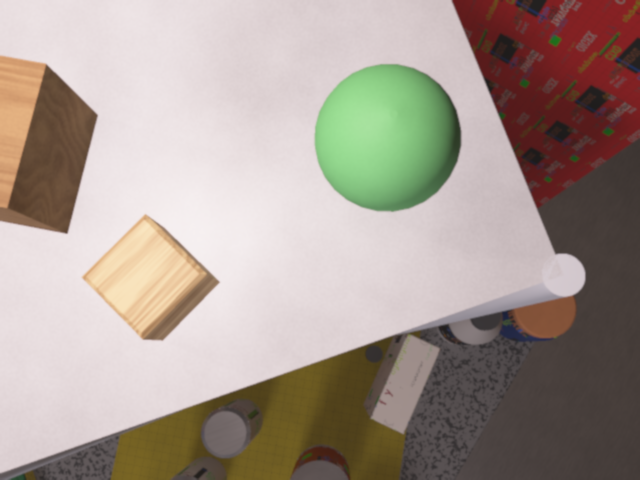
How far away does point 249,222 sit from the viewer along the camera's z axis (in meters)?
0.217

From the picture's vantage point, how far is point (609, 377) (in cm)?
176.5

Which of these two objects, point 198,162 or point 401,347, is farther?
point 401,347

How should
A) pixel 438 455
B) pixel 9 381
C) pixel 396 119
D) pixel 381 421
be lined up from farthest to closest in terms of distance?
pixel 438 455 → pixel 381 421 → pixel 9 381 → pixel 396 119

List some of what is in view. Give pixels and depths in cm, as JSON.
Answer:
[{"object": "cube", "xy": [150, 279], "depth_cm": 18.9}, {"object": "can", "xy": [231, 428], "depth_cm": 71.8}]

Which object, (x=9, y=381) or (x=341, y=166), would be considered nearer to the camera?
(x=341, y=166)

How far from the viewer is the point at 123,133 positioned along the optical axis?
22.2 centimetres

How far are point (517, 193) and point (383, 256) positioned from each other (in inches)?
1.88

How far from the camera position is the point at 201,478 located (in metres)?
0.727

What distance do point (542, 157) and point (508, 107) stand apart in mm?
158

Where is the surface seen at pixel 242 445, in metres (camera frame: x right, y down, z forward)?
(-0.082, 0.218, 0.715)

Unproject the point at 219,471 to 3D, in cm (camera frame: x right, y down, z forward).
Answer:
(-12.0, 27.7, 80.6)

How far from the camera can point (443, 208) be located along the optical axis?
0.709 feet

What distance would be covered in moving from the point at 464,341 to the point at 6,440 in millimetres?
608

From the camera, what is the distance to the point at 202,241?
0.216 metres

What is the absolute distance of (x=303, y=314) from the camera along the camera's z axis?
0.694 ft

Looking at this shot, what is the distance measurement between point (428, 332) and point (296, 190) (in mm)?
675

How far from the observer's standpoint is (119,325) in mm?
212
